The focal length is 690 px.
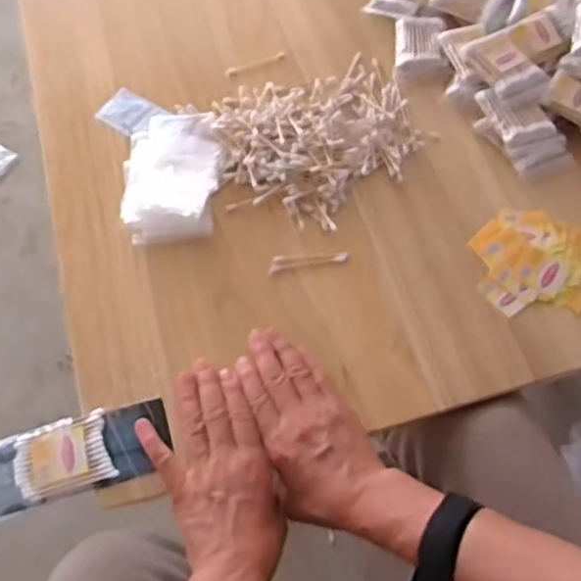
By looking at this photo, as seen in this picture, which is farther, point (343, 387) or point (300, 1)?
point (300, 1)

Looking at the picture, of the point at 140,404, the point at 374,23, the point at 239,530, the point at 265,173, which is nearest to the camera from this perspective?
the point at 239,530

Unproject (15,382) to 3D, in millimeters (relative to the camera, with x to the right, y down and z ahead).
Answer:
(-437, 145, 1107)

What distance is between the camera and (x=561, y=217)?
2.301ft

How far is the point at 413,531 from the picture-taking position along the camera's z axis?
0.485 meters

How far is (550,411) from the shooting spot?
1.025m

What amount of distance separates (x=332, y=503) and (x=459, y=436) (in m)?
0.133

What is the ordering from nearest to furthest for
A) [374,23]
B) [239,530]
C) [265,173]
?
[239,530] → [265,173] → [374,23]

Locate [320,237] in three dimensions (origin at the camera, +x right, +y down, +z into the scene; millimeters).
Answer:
(30, -52, 674)

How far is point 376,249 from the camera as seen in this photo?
66.9cm

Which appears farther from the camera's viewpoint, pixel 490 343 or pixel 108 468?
pixel 490 343

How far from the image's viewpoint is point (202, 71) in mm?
773

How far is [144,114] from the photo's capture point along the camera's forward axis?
73.7 cm

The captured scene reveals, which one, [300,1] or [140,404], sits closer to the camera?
[140,404]

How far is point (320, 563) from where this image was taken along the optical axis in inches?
39.27

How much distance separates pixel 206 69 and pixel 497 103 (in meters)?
0.323

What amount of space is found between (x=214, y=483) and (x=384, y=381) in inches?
6.74

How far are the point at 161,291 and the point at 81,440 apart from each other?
0.149 metres

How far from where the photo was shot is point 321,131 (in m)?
0.712

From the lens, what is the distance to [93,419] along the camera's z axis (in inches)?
22.93

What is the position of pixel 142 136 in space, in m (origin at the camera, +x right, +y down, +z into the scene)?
(-0.156, -0.162, 0.719)

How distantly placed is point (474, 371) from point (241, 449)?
0.215 metres

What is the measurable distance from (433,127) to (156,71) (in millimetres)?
316
